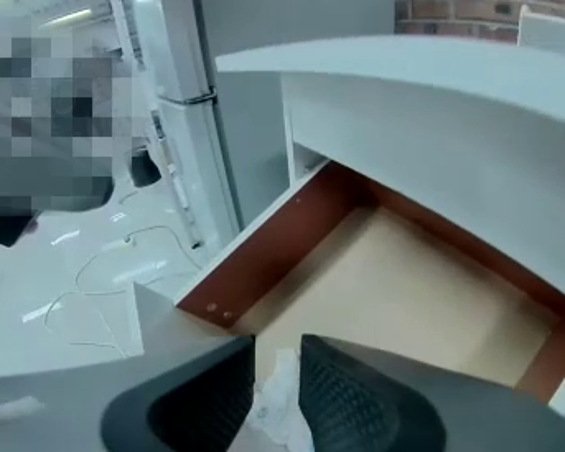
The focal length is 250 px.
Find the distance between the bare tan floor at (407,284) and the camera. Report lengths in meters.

The z-distance from the camera to the bare tan floor at (407,284) is 0.252m.

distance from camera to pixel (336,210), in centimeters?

Relative to the camera, pixel (336,210) sits at a depth of 32.3cm.

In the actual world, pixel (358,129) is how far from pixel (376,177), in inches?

The Euclidean distance from pixel (358,129) to pixel (376,177) measures 1.4in.

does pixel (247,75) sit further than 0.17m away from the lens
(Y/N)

Y

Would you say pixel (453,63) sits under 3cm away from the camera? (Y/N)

N

